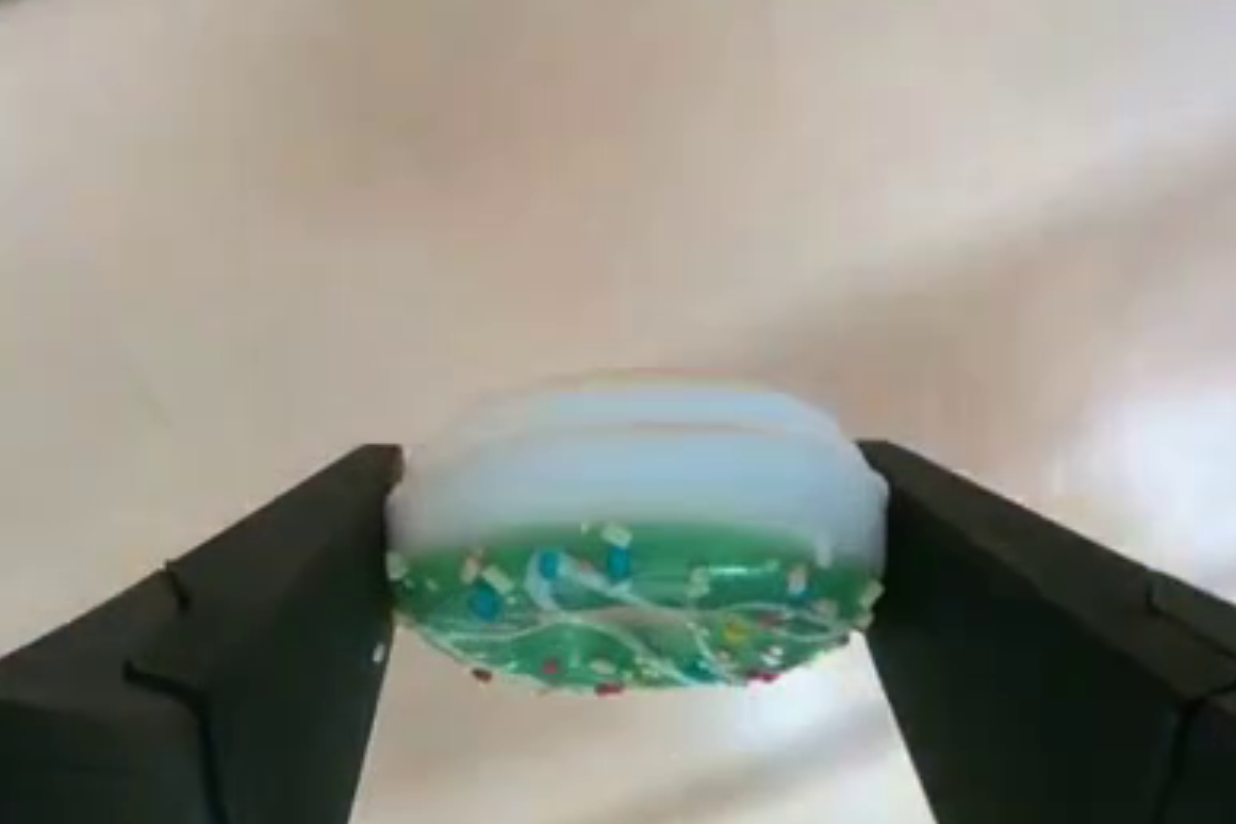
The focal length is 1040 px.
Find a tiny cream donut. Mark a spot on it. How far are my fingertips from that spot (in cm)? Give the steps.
Where the fingertips would meet: pixel (634, 495), depth ≈ 11.0 cm
Tiny cream donut: pixel (640, 512), depth ≈ 8.1 cm
Forward = object depth - fingertip depth = 8.1 - 11.0 = -2.9 cm
Right of the fingertips ≈ -0.2 cm
Down from the fingertips ≈ -0.4 cm
Total distance = sqrt(forward^2 + right^2 + down^2) = sqrt((-2.9)^2 + (-0.2)^2 + (-0.4)^2) = 2.9 cm
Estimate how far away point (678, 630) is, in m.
0.087
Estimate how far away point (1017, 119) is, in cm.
14.4
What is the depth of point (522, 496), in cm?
8.3
